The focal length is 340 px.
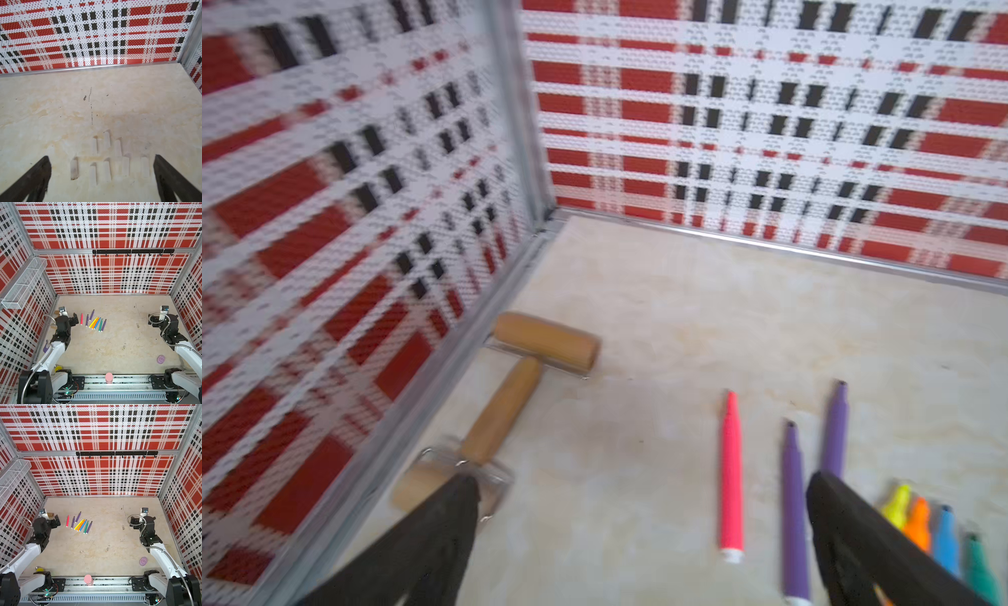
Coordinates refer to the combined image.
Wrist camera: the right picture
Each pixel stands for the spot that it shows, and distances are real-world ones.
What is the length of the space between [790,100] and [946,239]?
0.939 ft

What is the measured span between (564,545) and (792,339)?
28.1cm

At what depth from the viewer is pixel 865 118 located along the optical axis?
0.354m

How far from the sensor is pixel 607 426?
0.989 feet

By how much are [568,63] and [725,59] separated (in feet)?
0.614

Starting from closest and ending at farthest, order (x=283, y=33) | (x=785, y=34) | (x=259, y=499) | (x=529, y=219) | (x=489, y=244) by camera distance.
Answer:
1. (x=283, y=33)
2. (x=259, y=499)
3. (x=785, y=34)
4. (x=489, y=244)
5. (x=529, y=219)

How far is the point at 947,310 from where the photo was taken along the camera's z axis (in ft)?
1.183

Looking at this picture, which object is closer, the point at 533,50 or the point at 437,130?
the point at 437,130

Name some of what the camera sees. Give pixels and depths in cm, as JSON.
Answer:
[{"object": "pink-red pen", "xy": [731, 473], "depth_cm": 26.3}]

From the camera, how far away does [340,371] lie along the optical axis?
0.318 metres

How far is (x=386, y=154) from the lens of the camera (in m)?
0.318

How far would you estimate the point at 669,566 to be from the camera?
0.233m

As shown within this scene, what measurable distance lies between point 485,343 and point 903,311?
0.474m

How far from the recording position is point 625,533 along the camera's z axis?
24.8 centimetres

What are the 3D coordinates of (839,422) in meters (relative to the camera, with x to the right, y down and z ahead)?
(0.205, 0.097, 0.276)

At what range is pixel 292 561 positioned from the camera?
0.956 ft

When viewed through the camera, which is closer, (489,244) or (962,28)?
(962,28)

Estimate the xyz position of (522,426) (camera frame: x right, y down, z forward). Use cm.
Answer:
(-7.0, 10.1, 30.8)
